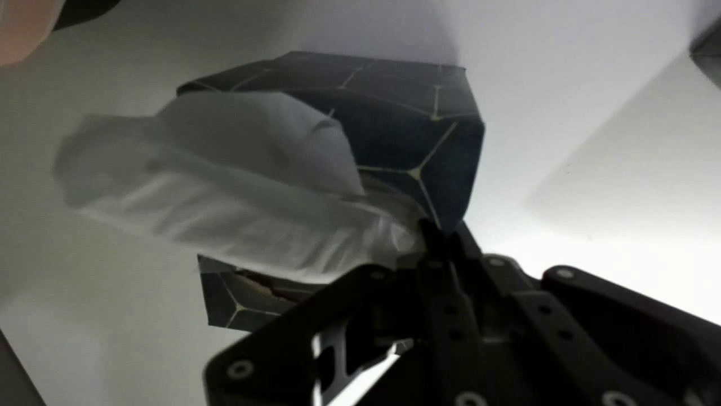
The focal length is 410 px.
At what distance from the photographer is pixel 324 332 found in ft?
0.32

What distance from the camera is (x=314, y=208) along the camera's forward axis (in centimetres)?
15.0

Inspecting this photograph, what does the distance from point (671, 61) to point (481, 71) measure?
10.6 centimetres

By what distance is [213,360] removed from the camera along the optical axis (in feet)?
0.28

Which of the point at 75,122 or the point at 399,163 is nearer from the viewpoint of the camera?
the point at 399,163

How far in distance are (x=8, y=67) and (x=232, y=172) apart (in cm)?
30.0

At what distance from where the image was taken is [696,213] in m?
0.27

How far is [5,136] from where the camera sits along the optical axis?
0.35 metres

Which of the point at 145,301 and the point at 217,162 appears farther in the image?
the point at 145,301

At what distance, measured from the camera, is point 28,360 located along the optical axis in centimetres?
46.1

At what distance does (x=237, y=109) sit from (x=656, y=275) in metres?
0.31

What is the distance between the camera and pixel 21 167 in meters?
0.36

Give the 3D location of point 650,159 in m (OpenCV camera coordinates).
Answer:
(0.184, -0.028, 0.264)

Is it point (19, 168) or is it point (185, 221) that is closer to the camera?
point (185, 221)

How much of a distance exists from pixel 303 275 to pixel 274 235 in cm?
1.8

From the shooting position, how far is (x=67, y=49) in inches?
11.99

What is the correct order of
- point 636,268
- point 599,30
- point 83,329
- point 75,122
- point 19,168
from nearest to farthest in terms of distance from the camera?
1. point 599,30
2. point 636,268
3. point 75,122
4. point 19,168
5. point 83,329

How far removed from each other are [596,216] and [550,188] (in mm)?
38

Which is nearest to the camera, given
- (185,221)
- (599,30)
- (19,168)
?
(185,221)

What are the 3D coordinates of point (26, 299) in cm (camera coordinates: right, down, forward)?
(-34.4, 9.7, 42.2)

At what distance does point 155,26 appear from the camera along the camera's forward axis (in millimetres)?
286

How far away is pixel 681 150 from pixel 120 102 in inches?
15.35

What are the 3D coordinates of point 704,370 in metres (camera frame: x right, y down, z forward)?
(0.073, 0.036, 0.089)
